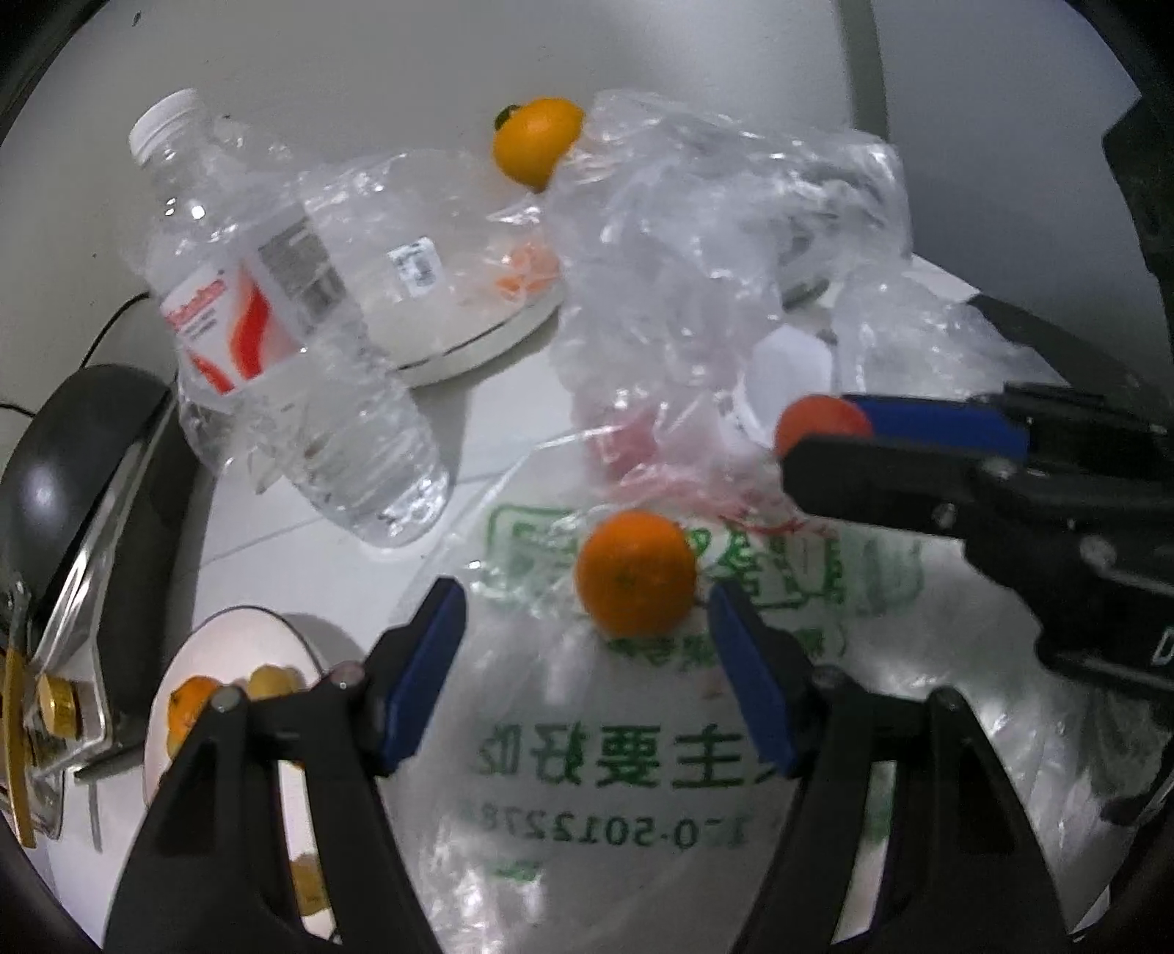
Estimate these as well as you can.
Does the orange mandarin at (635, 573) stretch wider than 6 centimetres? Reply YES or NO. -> NO
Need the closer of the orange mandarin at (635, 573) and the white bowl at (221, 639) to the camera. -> the orange mandarin
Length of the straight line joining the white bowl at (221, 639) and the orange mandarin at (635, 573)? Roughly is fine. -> 21 centimetres
